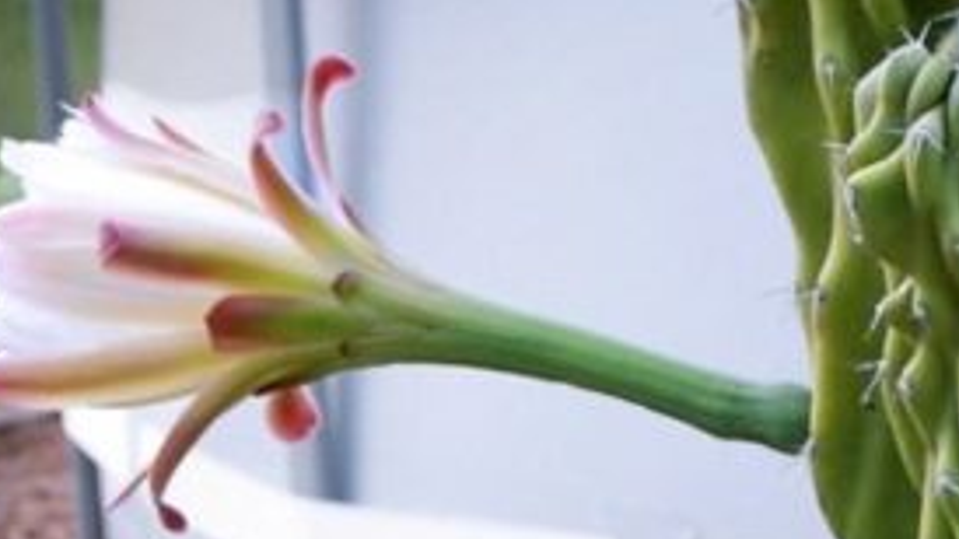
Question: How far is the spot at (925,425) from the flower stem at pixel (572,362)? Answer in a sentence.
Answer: My estimate is 7.7 cm.

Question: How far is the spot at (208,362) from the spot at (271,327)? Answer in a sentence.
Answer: My estimate is 1.4 cm.

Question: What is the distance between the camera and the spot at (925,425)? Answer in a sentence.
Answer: I'd estimate 87.3 cm.

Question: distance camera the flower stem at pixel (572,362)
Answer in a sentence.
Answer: The camera is 90.4 cm from the flower stem at pixel (572,362).

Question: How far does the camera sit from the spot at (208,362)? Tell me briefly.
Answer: Maybe 88.7 cm.

